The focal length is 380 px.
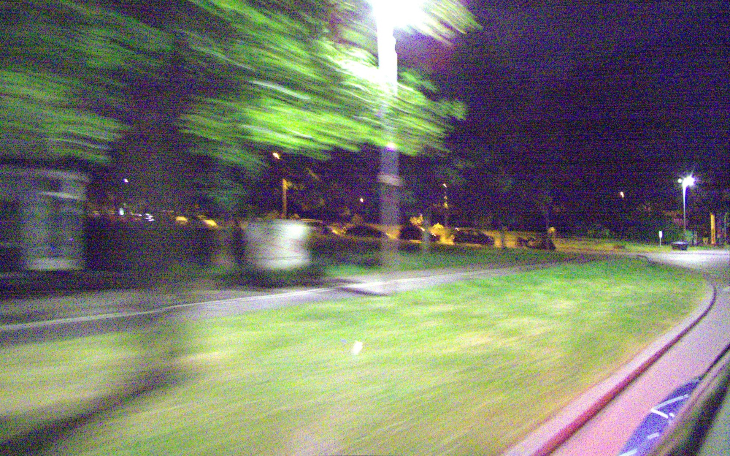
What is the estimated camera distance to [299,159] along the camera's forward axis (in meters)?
17.4

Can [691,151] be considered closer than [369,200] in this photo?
No

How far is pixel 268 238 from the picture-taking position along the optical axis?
12.0 m

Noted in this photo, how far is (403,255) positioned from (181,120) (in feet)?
49.9

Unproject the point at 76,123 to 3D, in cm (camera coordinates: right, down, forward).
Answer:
(-1310, -445, 1745)

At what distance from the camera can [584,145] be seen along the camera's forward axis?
1707 inches

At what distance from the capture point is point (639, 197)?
149 ft

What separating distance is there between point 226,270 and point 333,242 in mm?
14133

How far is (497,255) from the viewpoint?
20454 mm

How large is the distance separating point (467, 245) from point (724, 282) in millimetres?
15491

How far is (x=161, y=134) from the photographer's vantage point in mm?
2959

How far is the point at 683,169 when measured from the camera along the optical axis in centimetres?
4583

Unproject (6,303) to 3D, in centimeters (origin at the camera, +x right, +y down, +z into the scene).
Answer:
(-683, 149, 729)

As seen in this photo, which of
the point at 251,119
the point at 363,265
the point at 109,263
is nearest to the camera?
the point at 251,119

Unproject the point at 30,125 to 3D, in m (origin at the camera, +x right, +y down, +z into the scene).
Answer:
(-3.36, -0.96, 3.84)

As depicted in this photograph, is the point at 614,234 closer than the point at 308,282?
No

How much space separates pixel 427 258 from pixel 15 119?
1455cm

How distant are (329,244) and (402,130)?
67.5 ft

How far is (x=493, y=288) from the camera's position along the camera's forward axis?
8.63 m

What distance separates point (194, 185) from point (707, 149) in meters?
57.1

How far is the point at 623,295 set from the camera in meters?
8.26

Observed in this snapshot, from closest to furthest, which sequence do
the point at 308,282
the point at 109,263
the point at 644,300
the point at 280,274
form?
the point at 644,300 < the point at 308,282 < the point at 280,274 < the point at 109,263

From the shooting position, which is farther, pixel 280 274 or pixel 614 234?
pixel 614 234
